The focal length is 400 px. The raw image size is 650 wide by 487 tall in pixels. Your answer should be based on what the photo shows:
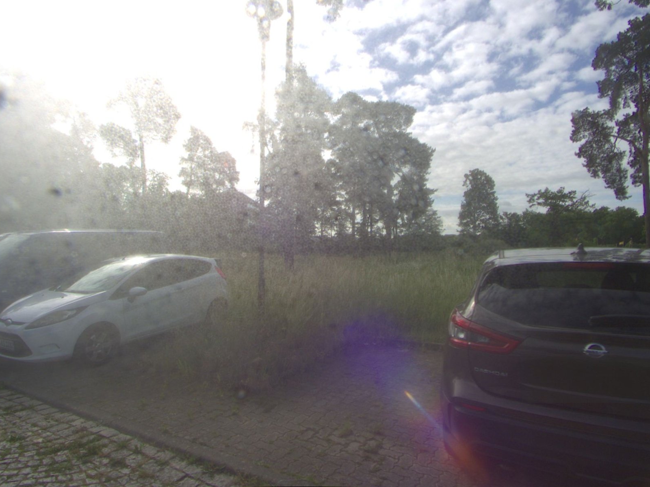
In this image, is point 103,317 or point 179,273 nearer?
point 103,317

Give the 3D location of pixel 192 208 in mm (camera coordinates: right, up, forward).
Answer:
(-22802, 5747, 67529)

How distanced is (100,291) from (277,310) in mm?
2588

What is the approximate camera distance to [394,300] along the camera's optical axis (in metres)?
7.91

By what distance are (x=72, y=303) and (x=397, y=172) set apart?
46.2m

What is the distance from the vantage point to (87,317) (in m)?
5.22

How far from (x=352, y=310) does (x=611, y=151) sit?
43.6m

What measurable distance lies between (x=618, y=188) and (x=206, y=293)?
44.1 meters

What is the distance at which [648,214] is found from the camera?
35.8 metres

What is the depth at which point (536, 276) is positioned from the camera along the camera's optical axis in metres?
2.70

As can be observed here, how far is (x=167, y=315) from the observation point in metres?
6.44

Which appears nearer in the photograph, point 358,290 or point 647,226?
point 358,290

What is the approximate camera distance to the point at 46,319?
5.01m

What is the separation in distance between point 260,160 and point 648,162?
41965 mm

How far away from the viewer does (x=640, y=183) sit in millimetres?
38939

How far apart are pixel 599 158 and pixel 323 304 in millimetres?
44504

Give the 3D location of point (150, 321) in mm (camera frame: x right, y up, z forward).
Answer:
(-2749, -1178, 6120)

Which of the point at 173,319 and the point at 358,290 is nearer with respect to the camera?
the point at 173,319

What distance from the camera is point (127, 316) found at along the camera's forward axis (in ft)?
19.0

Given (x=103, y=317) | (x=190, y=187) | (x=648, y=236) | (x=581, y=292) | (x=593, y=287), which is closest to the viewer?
(x=593, y=287)

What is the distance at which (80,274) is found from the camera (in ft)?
21.4

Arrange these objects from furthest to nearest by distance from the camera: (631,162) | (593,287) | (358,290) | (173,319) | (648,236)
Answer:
(631,162) → (648,236) → (358,290) → (173,319) → (593,287)

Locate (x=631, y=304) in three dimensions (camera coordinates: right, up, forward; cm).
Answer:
(251, -48, 343)
